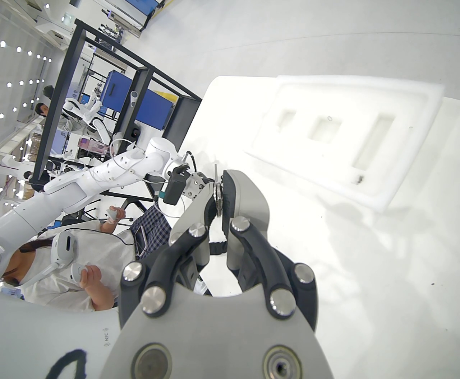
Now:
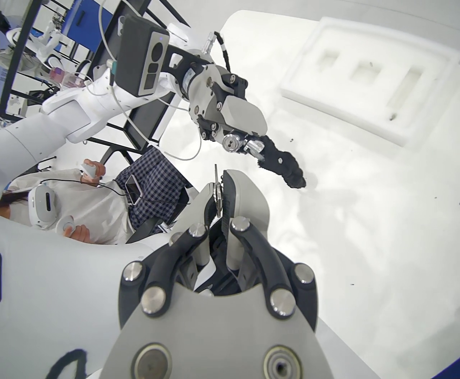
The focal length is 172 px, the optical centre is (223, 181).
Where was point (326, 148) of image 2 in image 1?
[294, 212]
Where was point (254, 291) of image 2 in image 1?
on the gripper
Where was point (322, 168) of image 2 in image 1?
[292, 236]
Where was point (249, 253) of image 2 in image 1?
on the gripper
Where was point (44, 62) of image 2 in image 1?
[89, 124]
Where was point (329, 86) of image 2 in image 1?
[289, 147]
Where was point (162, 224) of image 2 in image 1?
hidden
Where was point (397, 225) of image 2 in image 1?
[382, 318]
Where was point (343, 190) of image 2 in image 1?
[316, 265]
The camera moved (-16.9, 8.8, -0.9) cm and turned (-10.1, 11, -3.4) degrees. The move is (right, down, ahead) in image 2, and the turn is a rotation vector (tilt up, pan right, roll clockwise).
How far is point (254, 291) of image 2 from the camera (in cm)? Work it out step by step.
Match in image 1: it moves with the camera, so can't triangulate
Estimated depth ≈ 6.2 cm
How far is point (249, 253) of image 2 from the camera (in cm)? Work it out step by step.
Match in image 1: it moves with the camera, so can't triangulate
Estimated depth ≈ 7.8 cm
